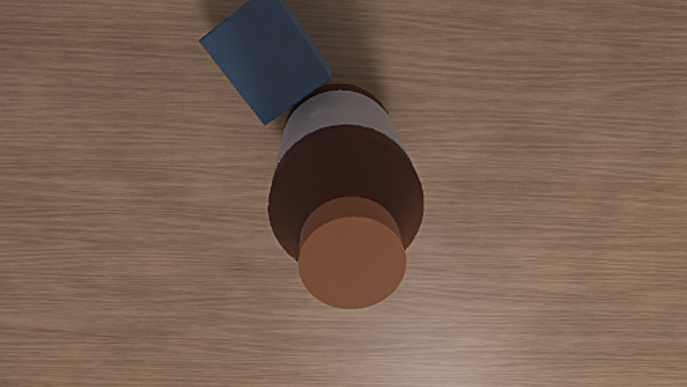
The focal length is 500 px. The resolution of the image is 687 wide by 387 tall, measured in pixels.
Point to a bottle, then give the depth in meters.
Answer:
(345, 196), 0.144 meters

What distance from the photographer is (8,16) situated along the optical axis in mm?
214

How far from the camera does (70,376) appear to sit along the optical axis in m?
0.295

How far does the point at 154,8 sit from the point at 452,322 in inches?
8.90

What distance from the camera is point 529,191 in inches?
10.17

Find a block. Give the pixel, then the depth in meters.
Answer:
(267, 54), 0.197 meters

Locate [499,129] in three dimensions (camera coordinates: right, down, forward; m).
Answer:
(0.076, -0.031, 0.244)

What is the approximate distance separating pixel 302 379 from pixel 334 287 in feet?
0.618

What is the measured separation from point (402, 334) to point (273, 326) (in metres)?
0.076

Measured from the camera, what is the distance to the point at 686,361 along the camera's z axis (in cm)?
31.0

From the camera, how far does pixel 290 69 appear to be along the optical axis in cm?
20.0

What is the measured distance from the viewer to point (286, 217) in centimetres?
15.7

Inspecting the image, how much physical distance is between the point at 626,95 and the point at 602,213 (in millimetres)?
62

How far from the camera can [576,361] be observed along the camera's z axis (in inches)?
12.07

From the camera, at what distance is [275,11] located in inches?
7.53

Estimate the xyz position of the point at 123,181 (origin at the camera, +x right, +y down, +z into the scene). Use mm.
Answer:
(-110, -6, 246)
